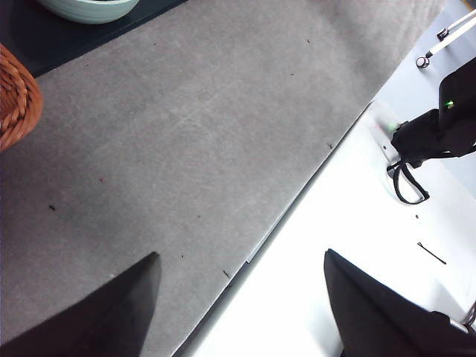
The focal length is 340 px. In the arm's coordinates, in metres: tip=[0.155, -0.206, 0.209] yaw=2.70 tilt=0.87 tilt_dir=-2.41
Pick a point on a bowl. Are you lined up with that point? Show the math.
Bowl: pixel (83, 11)
Spot straight below the gripper: (151, 302)
Gap right in the image ~ -0.090 m
Gap up in the image ~ 0.219 m
Image right, in the arm's axes = (cos(yaw), sin(yaw)) = (cos(2.70), sin(2.70)) = (-0.904, 0.427)
Image up, in the arm's axes = (-sin(yaw), cos(yaw)) = (-0.427, -0.904)
Move = gap right * image right + gap up * image up = -0.090 * (-0.904, 0.427) + 0.219 * (-0.427, -0.904) = (-0.012, -0.236) m
Goal = tip + move = (0.155, -0.206) + (-0.012, -0.236) = (0.143, -0.442) m
Distance to move = sqrt((-0.012)**2 + (-0.236)**2) = 0.236 m
Lined up (within 0.02 m)? 0.236 >= 0.02, so no
